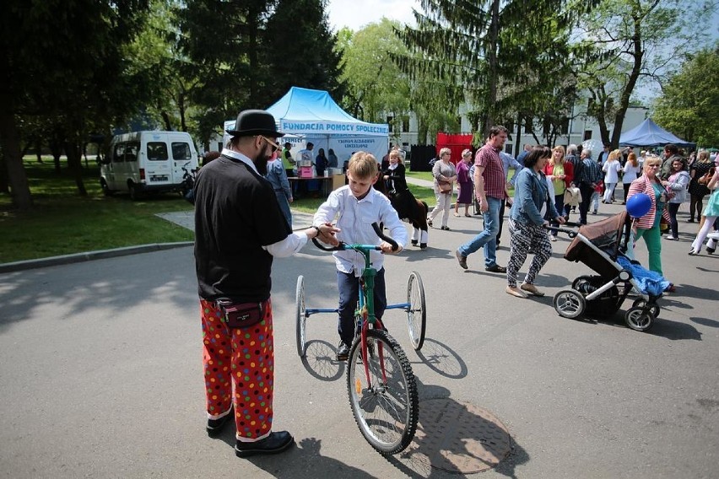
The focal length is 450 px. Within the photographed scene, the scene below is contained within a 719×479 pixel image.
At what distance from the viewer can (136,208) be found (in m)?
13.3

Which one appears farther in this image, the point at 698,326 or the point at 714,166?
the point at 714,166

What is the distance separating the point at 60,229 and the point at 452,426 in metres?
9.73

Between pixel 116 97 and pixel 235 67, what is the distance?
387 inches

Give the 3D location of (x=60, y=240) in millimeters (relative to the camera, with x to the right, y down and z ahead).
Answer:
(-5697, 24, 8531)

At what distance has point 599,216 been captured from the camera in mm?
12312

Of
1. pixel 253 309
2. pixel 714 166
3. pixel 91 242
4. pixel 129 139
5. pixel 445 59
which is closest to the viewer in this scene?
pixel 253 309

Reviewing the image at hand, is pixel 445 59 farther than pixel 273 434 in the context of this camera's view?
Yes

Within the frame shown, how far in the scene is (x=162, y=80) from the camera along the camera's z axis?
13.3 metres

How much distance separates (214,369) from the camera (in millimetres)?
2781

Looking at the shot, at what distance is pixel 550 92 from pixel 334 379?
19.7 metres

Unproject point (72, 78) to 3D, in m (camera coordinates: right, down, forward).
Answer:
(-6.75, -3.80, 10.55)

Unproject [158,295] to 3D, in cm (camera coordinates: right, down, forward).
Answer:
(-259, 72, 577)

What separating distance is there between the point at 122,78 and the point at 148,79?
2.56ft

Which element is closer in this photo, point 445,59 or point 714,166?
point 714,166

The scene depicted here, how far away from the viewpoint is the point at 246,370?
257 cm

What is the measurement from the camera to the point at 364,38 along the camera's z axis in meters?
37.4

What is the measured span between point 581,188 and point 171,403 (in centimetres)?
1037

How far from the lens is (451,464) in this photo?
2711 mm

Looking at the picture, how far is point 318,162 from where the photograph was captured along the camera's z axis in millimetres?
16438

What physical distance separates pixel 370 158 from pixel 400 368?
5.11 ft

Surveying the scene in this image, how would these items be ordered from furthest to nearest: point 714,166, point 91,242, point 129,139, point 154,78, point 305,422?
1. point 129,139
2. point 154,78
3. point 714,166
4. point 91,242
5. point 305,422

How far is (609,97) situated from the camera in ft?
88.9
